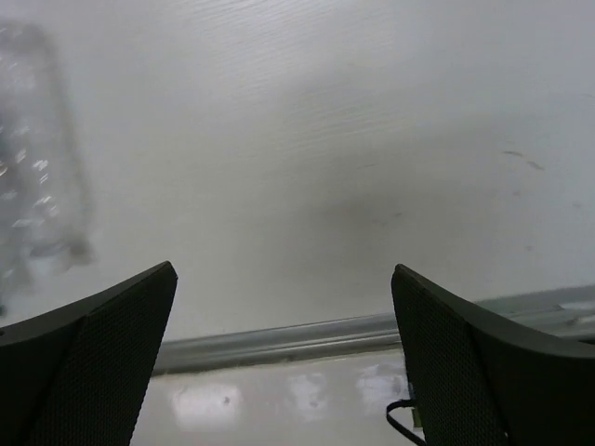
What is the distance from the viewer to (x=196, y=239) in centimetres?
35.5

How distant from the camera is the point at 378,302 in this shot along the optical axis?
367 mm

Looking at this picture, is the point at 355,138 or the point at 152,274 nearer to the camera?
the point at 152,274

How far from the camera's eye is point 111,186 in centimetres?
33.9

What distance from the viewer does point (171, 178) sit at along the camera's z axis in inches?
12.97

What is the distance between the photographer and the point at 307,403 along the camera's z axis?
440 millimetres

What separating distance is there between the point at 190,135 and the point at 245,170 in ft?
0.182

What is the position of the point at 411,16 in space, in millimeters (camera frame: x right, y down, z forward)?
(81, -152, 258)

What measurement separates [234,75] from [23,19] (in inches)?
6.71

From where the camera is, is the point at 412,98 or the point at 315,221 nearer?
the point at 412,98

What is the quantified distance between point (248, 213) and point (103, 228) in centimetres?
15.0

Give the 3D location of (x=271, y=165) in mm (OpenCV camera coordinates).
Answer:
(-22, -54, 315)

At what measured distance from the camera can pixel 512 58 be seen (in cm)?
26.3

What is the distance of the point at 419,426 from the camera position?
1.400ft

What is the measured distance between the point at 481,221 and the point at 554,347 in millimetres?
278

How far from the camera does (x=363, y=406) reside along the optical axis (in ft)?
1.422

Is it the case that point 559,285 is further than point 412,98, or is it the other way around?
point 559,285

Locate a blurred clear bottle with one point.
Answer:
(42, 177)
